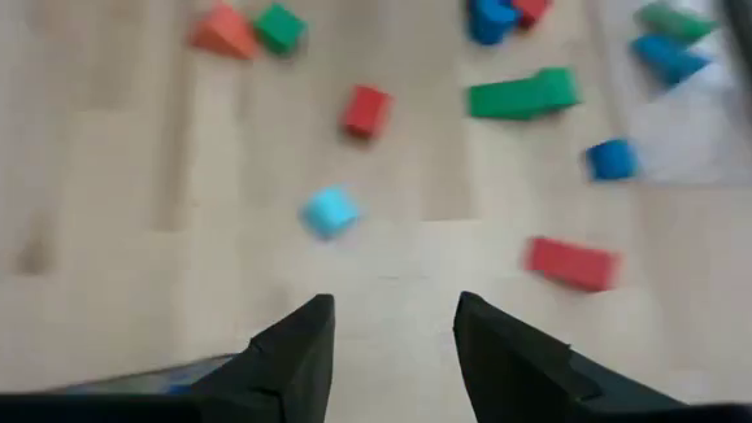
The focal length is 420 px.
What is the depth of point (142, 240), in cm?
31.3
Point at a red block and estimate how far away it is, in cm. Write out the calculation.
Position in the image: (578, 265)
Opposite edges: (567, 283), (576, 245)
Apparent size = sqrt((576 - 567)^2 + (283 - 245)^2) = 39 px
Real size ≈ 3.2 cm
Distance = focal length * real size / apparent size = 420 * 3.2 / 39 = 34.5 cm
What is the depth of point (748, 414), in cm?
3.6
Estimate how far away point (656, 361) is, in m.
0.333
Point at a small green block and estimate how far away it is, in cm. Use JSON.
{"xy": [281, 27], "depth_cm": 35.1}
